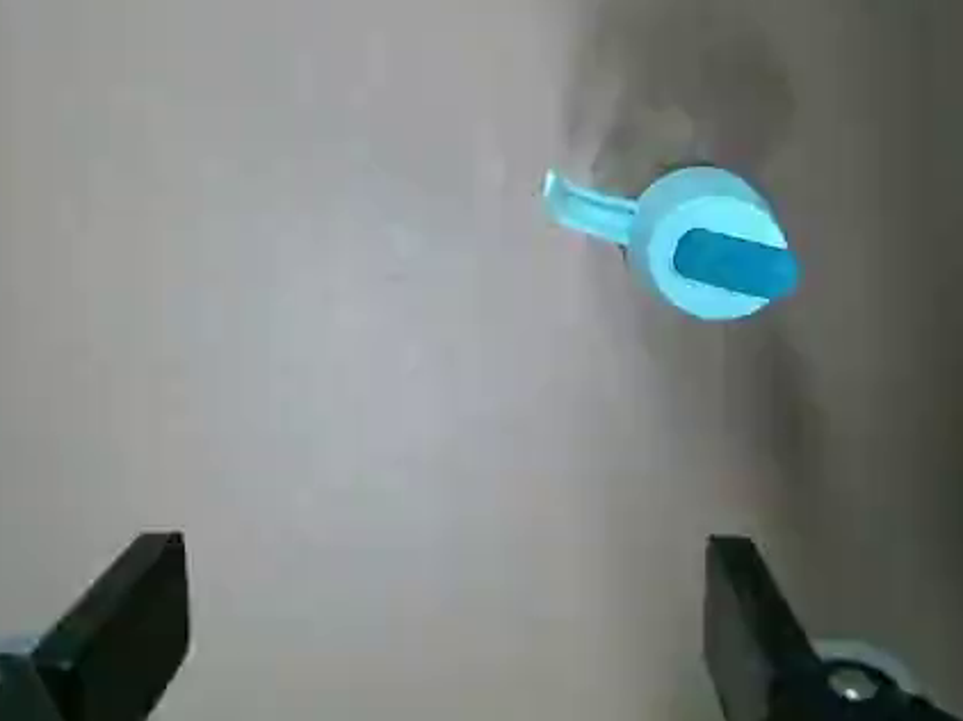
tcp to the light blue cap at (715,245) along the approach axis, how far
(in mm)
Roughly 221 mm
which direction should the robot hand go, and how much, to face the light blue cap at (715,245) straight on
(in mm)
95 mm right, then 31 mm up
